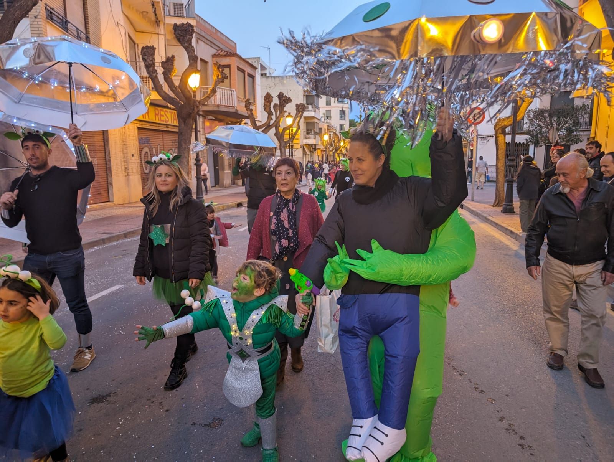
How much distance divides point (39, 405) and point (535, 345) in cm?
407

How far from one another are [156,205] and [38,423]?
170 cm

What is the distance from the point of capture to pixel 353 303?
2.13 meters

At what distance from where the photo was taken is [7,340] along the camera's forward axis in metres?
2.22

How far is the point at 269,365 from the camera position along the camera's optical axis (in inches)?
95.7

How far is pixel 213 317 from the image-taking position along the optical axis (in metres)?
2.41

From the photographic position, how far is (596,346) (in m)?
3.33

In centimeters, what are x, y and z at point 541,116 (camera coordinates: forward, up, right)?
(2155, 596, 1216)

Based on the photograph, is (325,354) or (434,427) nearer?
(434,427)

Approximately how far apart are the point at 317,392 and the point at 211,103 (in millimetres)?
23189

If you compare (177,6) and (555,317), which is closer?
(555,317)

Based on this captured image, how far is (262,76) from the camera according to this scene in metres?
50.7

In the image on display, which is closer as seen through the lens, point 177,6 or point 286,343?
point 286,343

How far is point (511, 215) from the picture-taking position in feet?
42.3

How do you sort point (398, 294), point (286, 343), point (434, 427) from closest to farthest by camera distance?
point (398, 294)
point (434, 427)
point (286, 343)

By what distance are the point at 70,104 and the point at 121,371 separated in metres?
2.43

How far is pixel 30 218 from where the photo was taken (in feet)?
11.0

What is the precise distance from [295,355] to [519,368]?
6.36 feet

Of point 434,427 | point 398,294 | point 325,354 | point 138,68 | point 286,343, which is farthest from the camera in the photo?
point 138,68

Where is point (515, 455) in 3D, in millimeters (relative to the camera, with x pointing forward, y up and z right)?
(2506, -1354, 1255)

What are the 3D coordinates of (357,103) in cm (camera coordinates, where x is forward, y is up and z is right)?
(267, 82, 33)

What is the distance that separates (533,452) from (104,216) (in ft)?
42.5

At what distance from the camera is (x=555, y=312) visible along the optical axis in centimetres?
358
